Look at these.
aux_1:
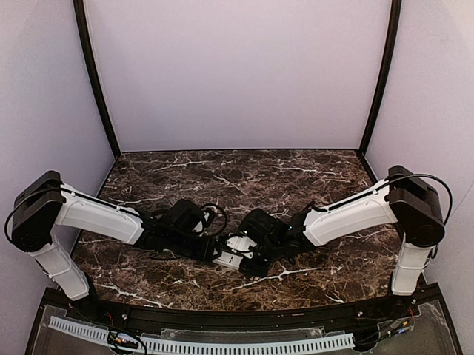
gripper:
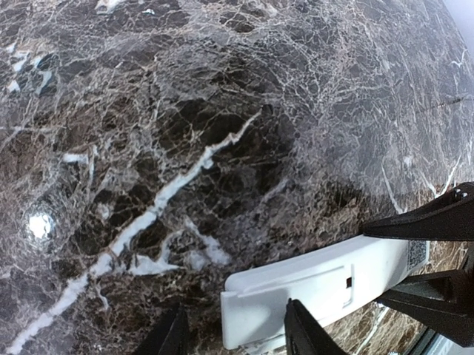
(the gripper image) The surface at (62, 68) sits nine centimetres from the camera.
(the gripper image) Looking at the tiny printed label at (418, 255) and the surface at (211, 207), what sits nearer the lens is the surface at (211, 207).
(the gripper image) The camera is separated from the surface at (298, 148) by thirteen centimetres.
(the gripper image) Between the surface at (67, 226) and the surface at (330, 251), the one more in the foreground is the surface at (67, 226).
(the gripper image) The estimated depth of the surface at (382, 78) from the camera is sixteen centimetres.
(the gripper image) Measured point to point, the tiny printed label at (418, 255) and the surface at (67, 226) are twenty centimetres apart.
